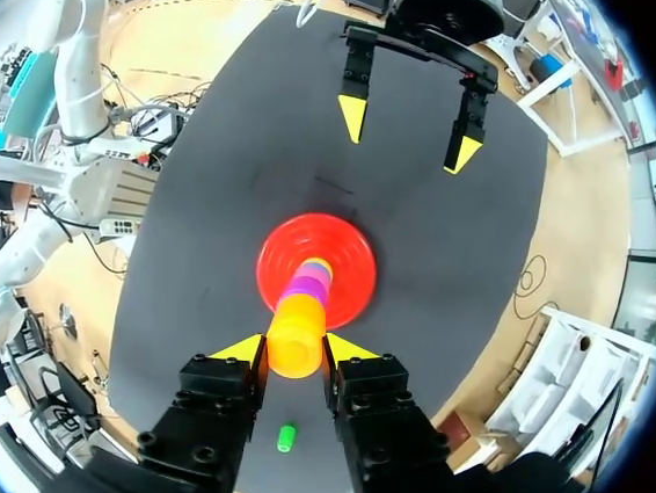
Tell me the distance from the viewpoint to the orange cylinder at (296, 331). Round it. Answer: Around 11 centimetres
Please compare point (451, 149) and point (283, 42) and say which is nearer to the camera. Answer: Point (451, 149)
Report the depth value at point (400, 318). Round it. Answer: Around 36 centimetres
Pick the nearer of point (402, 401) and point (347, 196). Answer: Point (402, 401)
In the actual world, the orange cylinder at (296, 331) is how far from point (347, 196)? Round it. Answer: Around 28 centimetres
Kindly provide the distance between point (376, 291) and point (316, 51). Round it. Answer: Around 43 centimetres
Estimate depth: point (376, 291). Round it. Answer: Around 36 centimetres
